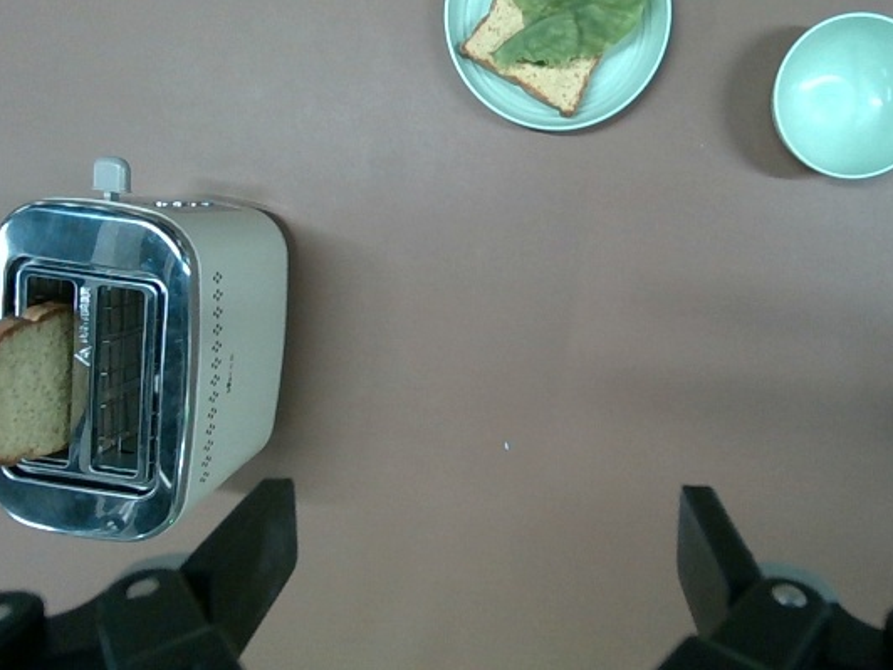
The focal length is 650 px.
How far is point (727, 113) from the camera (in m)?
0.590
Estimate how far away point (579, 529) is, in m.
0.640
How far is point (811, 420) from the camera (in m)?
0.617
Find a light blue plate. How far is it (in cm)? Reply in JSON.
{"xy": [630, 64], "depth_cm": 57.9}
